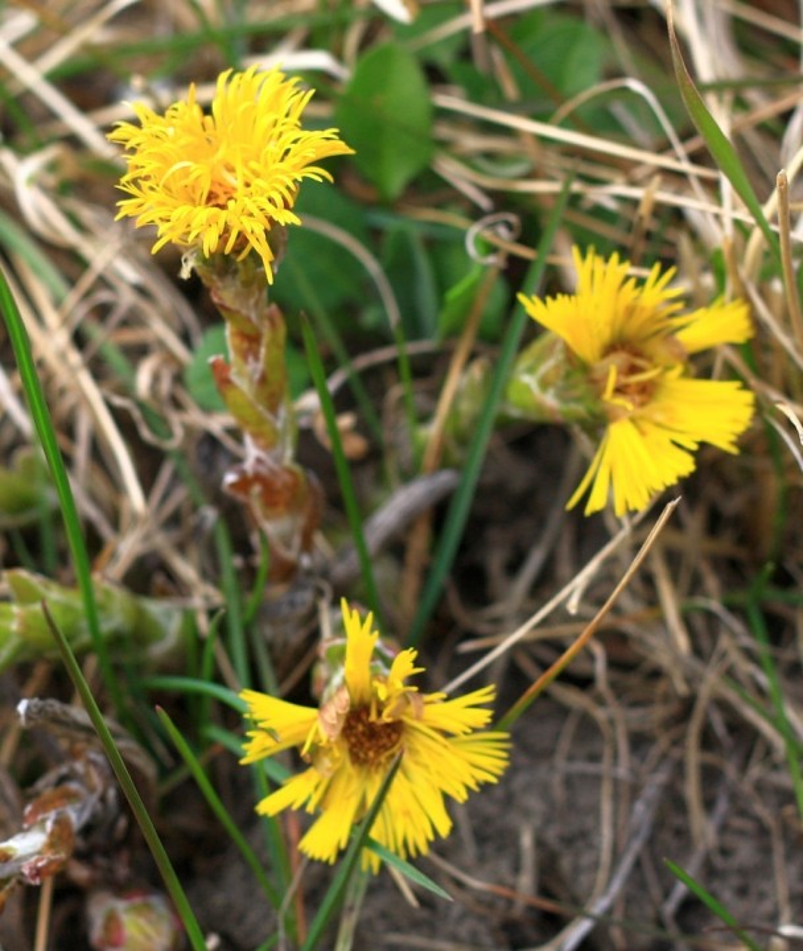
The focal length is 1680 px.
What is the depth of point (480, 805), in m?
0.19
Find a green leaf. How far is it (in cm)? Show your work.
Location: (717, 141)
Opposite edges: (670, 4), (778, 260)
Span in pixels = sqrt((778 - 670)^2 + (260 - 4)^2) = 278 px
Actual span ≈ 2.8 cm
Distance from the camera = focal length * actual span / span in pixels = 1680 * 2.8 / 278 = 16.9 cm
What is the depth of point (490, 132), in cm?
22.0
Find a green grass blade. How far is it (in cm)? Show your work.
Location: (482, 433)
Opposite edges: (415, 643), (569, 180)
Span in pixels = sqrt((569 - 415)^2 + (643 - 180)^2) = 488 px
Actual span ≈ 5.5 cm
Distance from the camera = focal length * actual span / span in pixels = 1680 * 5.5 / 488 = 18.9 cm
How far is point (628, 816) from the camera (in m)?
0.19
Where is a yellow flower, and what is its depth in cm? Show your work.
Location: (373, 746)
Opposite edges: (246, 749), (507, 754)
Span in pixels = sqrt((507 - 246)^2 + (754 - 749)^2) = 261 px
Actual span ≈ 2.5 cm
Distance from the camera = focal length * actual span / span in pixels = 1680 * 2.5 / 261 = 16.1 cm
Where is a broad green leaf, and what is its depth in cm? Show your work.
Location: (387, 118)
Opposite edges: (383, 45), (392, 200)
Span in pixels = sqrt((392 - 383)^2 + (200 - 45)^2) = 155 px
Actual span ≈ 1.9 cm
Distance from the camera = focal length * actual span / span in pixels = 1680 * 1.9 / 155 = 20.6 cm
